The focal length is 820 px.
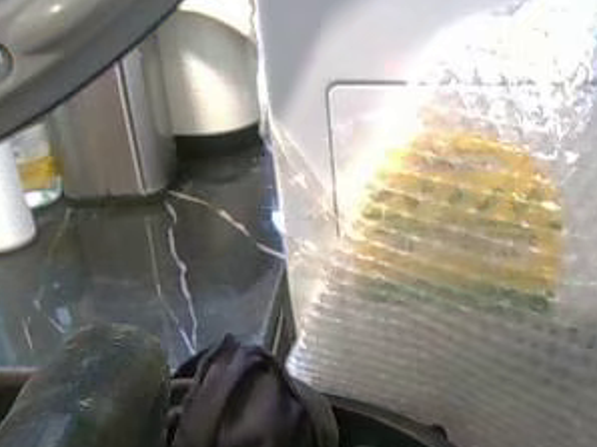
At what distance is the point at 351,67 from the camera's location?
28.4 centimetres

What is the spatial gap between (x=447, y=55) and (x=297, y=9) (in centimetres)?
5.4

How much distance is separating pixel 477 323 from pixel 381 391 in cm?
6.0

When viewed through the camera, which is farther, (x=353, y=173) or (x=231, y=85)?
(x=231, y=85)

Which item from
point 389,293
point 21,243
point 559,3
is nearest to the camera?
point 559,3

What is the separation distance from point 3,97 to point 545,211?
0.182 metres

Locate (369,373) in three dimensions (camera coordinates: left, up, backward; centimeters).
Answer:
(-3.0, -6.4, -33.8)

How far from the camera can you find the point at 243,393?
318 mm

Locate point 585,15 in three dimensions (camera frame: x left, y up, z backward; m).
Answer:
(-0.091, 0.065, -0.256)

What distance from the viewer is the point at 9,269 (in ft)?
2.192

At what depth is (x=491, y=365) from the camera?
31.3 centimetres

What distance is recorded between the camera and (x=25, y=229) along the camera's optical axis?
704mm

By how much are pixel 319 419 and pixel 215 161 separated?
0.507 metres

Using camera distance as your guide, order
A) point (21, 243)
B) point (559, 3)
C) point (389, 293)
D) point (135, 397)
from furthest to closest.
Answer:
point (21, 243), point (389, 293), point (559, 3), point (135, 397)

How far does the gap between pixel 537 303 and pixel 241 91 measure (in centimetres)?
53.7

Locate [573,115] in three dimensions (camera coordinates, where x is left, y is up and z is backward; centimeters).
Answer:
(-9.1, 3.5, -26.6)

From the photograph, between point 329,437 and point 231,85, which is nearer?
point 329,437

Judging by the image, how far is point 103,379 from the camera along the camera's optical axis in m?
0.079

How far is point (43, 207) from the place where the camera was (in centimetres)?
76.0

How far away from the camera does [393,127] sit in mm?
284

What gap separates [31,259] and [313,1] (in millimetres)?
470

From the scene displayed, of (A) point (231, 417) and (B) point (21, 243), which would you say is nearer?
(A) point (231, 417)

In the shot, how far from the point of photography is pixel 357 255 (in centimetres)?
30.8
